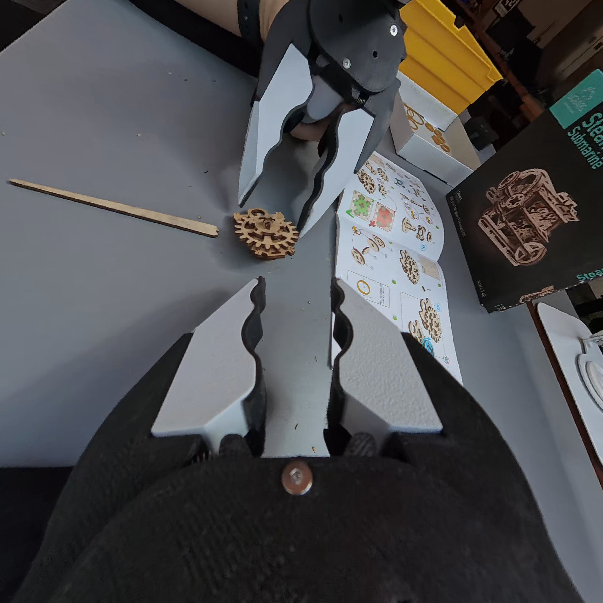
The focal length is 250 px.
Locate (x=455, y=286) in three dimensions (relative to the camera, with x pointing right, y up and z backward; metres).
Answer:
(0.182, 0.018, -0.298)

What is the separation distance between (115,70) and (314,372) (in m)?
0.275

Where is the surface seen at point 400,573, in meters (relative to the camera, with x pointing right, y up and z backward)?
(0.015, -0.042, -0.039)

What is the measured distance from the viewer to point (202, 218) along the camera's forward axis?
0.178 m

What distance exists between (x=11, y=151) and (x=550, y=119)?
47.1 cm

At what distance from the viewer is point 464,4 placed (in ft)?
9.193

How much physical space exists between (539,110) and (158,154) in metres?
2.661

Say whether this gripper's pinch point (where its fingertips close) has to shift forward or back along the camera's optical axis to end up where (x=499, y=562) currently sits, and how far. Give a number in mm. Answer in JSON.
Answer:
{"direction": "back", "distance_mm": 113}

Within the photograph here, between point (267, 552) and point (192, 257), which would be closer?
point (267, 552)

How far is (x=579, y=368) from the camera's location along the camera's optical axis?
0.345 m

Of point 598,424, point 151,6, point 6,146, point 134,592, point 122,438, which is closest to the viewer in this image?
point 134,592

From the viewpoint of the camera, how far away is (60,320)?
12.1 centimetres

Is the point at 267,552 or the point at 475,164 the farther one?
the point at 475,164

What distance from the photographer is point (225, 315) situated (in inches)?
4.06

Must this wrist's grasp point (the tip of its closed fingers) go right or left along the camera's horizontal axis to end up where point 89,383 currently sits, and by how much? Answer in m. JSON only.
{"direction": "left", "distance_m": 0.096}

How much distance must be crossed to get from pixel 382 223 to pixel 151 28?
0.935 ft

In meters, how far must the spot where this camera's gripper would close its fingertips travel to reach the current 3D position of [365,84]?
0.146

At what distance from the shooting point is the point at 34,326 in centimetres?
11.6

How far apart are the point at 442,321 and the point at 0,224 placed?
0.324m

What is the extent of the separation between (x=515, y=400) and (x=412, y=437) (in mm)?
288

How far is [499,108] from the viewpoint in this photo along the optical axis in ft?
6.408

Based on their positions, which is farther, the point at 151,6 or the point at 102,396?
the point at 151,6

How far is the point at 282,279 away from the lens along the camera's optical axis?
189 mm

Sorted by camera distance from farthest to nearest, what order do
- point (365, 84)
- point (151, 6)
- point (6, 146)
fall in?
point (151, 6) > point (365, 84) > point (6, 146)

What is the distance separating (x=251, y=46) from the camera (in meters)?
0.268

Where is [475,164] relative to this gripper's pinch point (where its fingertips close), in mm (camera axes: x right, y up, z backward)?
(299, 221, -279)

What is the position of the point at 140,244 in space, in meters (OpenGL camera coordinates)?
(-0.097, 0.034, -0.152)
